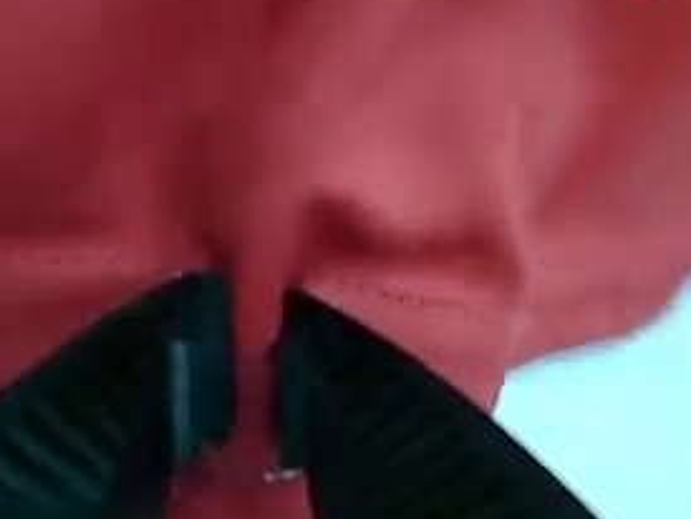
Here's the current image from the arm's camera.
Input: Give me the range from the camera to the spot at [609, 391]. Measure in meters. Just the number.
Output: 0.219
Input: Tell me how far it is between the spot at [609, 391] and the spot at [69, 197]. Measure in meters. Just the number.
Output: 0.116
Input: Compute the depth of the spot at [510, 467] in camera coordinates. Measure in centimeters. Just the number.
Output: 10.3
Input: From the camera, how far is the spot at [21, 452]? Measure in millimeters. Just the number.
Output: 102
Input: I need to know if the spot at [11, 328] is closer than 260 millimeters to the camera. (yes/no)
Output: Yes
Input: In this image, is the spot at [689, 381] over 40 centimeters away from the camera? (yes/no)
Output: No
